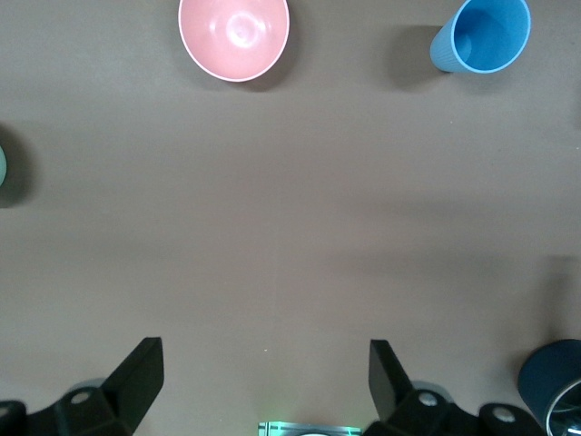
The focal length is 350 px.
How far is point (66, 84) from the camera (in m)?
0.502
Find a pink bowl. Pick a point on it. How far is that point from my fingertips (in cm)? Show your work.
Where the fingertips would meet: at (269, 347), depth ≈ 16.4 cm
Pink bowl: at (234, 38), depth ≈ 46.7 cm
Ahead = object depth - fingertip depth = 46.7 - 16.4 = 30.3 cm
Right of the fingertips ≈ -6.7 cm
Down from the fingertips ≈ -30.2 cm
Total distance = √(ahead² + right² + down²) = √(30.3² + (-6.7)² + (-30.2)²) = 43.3 cm
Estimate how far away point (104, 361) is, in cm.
63.4
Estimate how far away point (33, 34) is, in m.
0.485
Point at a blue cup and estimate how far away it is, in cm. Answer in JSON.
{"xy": [485, 35], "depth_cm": 43.4}
